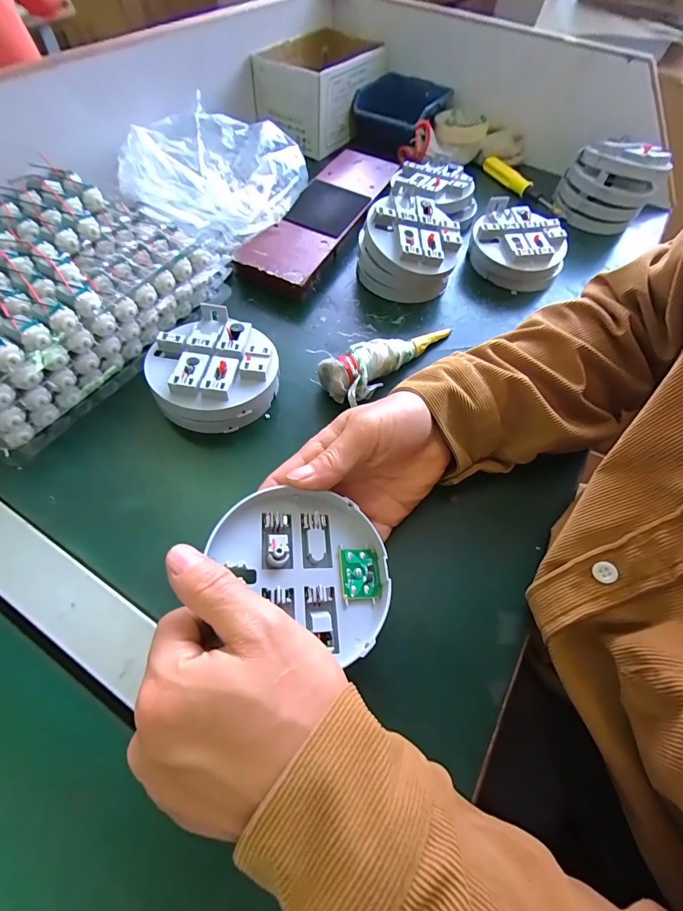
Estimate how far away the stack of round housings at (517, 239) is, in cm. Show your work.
Edge pixels: (472, 228), (562, 268)
True span ≈ 11.6 cm
Span in pixels = √((562 − 472)² + (268 − 228)²) = 98 px
Focal length ≈ 390 px
Depth = focal length × true span / span in pixels = 390 × 11.6 / 98 = 46.2 cm
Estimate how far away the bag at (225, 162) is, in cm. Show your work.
Edge pixels: (132, 126), (287, 212)
True span ≈ 19.6 cm
Span in pixels = √((287 − 132)² + (212 − 126)²) = 177 px
Depth = focal length × true span / span in pixels = 390 × 19.6 / 177 = 43.2 cm
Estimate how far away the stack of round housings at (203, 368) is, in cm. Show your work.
Edge pixels: (143, 368), (279, 368)
True span ≈ 11.6 cm
Span in pixels = 279 − 143 = 136 px
Depth = focal length × true span / span in pixels = 390 × 11.6 / 136 = 33.3 cm
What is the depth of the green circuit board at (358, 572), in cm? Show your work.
Edge pixels: (358, 548), (358, 600)
True span ≈ 3.2 cm
Span in pixels = 600 − 548 = 52 px
Depth = focal length × true span / span in pixels = 390 × 3.2 / 52 = 24.0 cm
